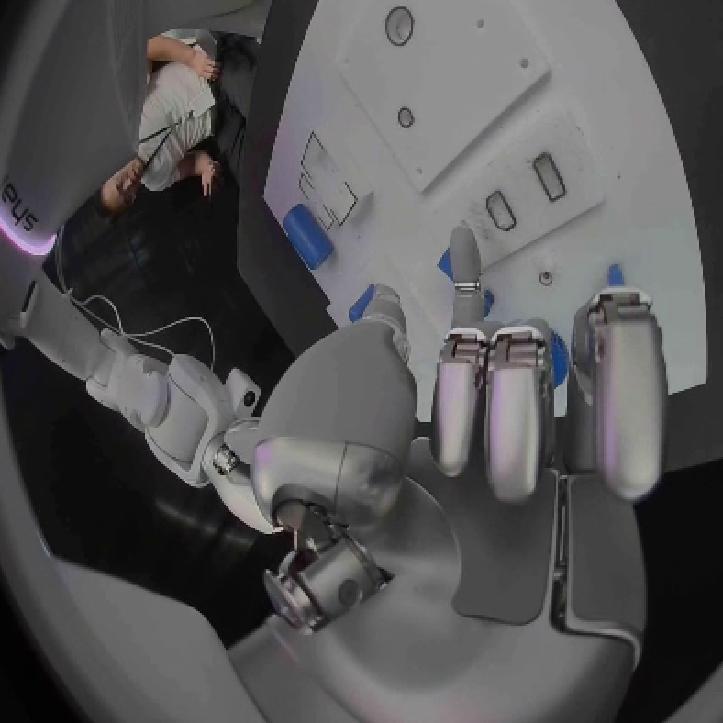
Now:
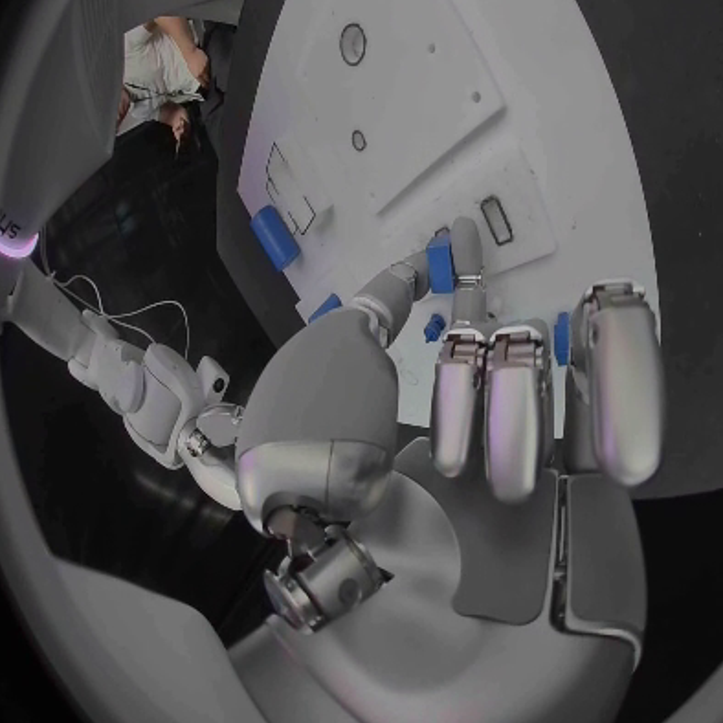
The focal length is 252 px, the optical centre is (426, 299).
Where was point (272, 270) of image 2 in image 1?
[302, 273]
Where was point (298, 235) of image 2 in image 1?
[333, 229]
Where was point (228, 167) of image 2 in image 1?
[252, 176]
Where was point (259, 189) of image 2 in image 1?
[290, 190]
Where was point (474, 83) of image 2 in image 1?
[522, 51]
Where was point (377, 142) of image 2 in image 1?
[425, 116]
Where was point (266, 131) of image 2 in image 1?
[299, 127]
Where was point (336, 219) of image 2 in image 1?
[377, 205]
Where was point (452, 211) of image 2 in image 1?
[504, 174]
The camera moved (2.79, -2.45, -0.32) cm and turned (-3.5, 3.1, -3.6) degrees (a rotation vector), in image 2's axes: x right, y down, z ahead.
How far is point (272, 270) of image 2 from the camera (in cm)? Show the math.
In image 1: (302, 273)
Lens distortion: too large to triangulate
Depth ~ 33.7 cm
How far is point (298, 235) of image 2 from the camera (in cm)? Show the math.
In image 1: (333, 229)
Lens distortion: too large to triangulate
Depth ~ 24.4 cm
